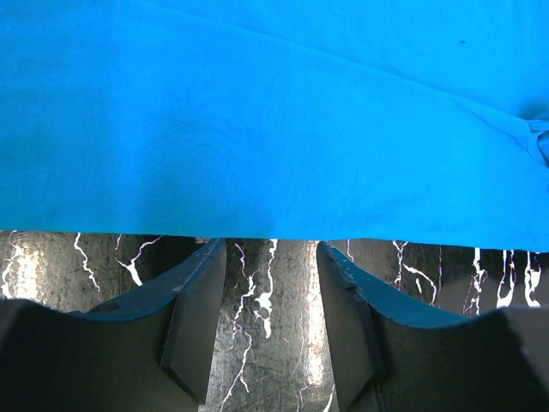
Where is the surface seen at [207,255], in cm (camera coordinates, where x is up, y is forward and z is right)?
(-1.7, 12.1, -2.5)

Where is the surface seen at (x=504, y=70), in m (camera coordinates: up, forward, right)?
(0.122, 0.291, 0.202)

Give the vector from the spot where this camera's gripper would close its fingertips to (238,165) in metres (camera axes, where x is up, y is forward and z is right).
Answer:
(0.044, 0.041, -0.019)

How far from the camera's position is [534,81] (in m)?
0.31

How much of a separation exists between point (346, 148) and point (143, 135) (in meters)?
0.12

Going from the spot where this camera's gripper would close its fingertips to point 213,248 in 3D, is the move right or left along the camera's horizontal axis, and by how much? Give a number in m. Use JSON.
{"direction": "left", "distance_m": 0.022}

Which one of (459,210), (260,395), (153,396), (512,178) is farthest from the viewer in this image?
(512,178)

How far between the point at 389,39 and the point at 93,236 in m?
0.23

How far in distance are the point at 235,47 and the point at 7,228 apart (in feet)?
0.48

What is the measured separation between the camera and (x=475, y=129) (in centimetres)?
27.1

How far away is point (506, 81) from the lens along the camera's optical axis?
0.29m

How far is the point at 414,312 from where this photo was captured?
7.4cm

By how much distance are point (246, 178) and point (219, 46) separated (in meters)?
0.08

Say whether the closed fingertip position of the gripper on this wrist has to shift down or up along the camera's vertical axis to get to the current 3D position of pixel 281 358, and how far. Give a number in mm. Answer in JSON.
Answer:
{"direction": "down", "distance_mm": 70}

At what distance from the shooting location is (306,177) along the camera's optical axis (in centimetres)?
20.6

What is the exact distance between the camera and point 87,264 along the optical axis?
0.16m

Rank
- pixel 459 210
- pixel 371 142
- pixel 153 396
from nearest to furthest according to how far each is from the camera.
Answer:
pixel 153 396 < pixel 371 142 < pixel 459 210

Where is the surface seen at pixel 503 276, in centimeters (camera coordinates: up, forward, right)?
(-5.8, 28.4, 19.6)

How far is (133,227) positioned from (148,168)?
0.03 m

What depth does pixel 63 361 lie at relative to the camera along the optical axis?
0.137ft

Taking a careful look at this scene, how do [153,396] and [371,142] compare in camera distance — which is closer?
[153,396]

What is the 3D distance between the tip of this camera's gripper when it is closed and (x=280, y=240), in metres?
0.05

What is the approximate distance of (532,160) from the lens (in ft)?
0.97

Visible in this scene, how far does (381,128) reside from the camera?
23.2cm

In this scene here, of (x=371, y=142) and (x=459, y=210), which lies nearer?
(x=371, y=142)

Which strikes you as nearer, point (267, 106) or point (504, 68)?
point (267, 106)

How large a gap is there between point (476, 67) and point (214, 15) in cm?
22.1
